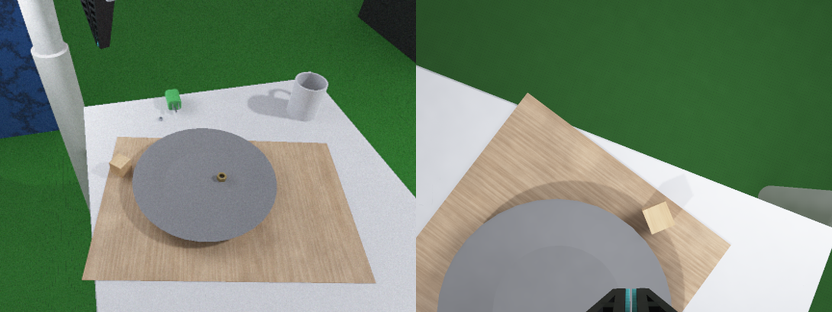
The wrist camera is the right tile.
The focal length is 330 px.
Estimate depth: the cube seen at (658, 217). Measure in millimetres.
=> Estimated at 351 mm.
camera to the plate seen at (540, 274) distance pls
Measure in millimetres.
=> The camera is 374 mm from the plate seen at (540, 274).
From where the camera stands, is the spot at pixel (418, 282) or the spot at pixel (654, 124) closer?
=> the spot at pixel (418, 282)
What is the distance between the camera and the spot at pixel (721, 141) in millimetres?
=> Looks like 1144 mm.
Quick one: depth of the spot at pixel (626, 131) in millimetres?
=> The spot at pixel (626, 131) sits about 1155 mm away.
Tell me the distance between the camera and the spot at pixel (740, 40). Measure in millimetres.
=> Depth: 1162 mm.
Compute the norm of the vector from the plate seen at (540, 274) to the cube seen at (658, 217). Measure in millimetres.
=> Around 150 mm, point to point.
